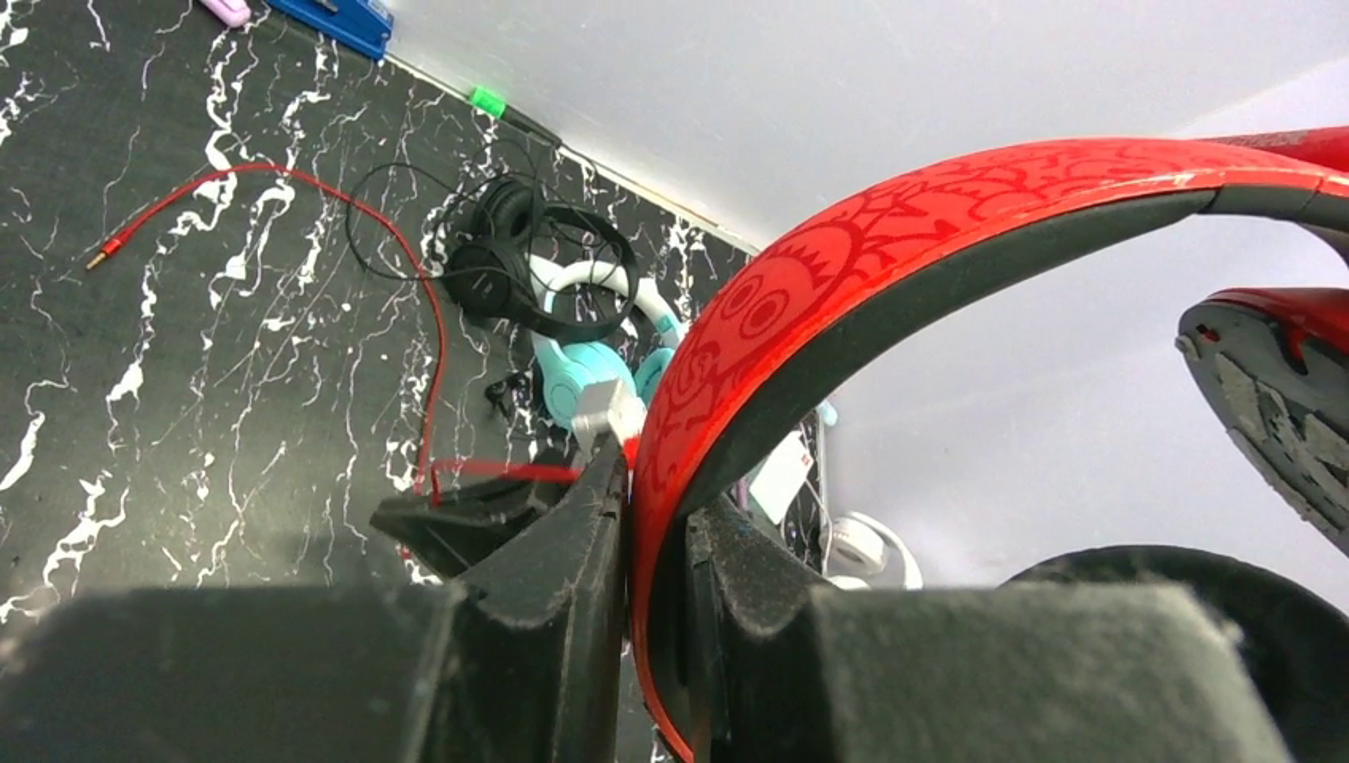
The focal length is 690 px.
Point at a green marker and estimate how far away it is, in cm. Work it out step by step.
Pixel: (484, 99)
Edge pixels: (473, 93), (560, 139)
Apparent size = √((560 - 473)² + (139 - 93)²) = 98 px
True size ≈ 10.2 cm
Distance from the camera = focal length · true size / apparent size = 690 · 10.2 / 98 = 71.8 cm
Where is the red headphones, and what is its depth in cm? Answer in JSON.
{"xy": [999, 213], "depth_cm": 9.3}
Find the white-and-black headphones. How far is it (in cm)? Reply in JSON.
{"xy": [859, 536], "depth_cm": 80.6}
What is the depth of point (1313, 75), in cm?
63.5
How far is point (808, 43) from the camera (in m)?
0.64
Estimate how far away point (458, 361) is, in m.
0.60
